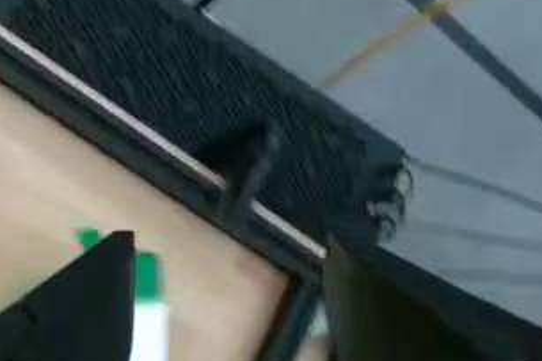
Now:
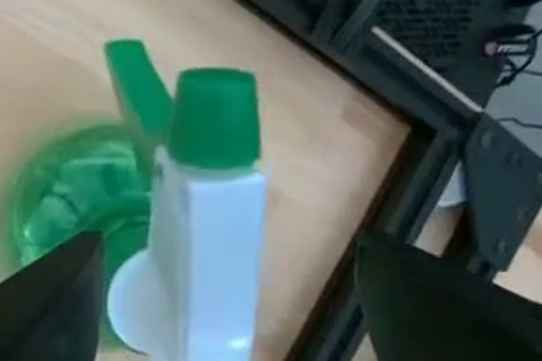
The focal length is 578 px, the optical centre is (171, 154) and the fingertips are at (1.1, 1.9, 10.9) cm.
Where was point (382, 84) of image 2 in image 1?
[264, 247]
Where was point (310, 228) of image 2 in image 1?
[216, 353]
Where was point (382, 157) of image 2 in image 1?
[270, 298]
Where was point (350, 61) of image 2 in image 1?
[240, 231]
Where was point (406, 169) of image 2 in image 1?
[286, 307]
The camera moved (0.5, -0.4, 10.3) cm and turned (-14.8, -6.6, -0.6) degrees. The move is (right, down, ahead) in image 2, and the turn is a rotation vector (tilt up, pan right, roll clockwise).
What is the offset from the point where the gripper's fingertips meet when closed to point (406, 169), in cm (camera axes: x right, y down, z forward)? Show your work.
Same point in image 1: (286, 307)
Lens distortion: small
With the camera's turn undone = (286, 307) rotated by (14.8, 6.6, 0.6) degrees = (351, 158)
Parallax in x = 351 - 406 = -55 px
Pixels from centre = 351 - 171 = 180 px
Depth = (focal length * move right - pixels from centre * move ahead) / parallax = (578 * 0.5 - 180 * 10.3) / (-55) = (289 - 1854) / (-55) = -1565 / (-55) = 28.5 cm
Right of the camera = (x - centre x) * depth / focal length = (406 - 171) * 28.5 / 578 = 11.6 cm
Down from the camera = (y - centre y) * depth / focal length = (169 - 154) * 28.5 / 578 = 0.7 cm
Offset = (right, down, depth) - fingertips = (11.6, 0.7, 28.5) - (1.1, 1.9, 10.9) = (10.5, -1.2, 17.6) cm
Between the fingers? no
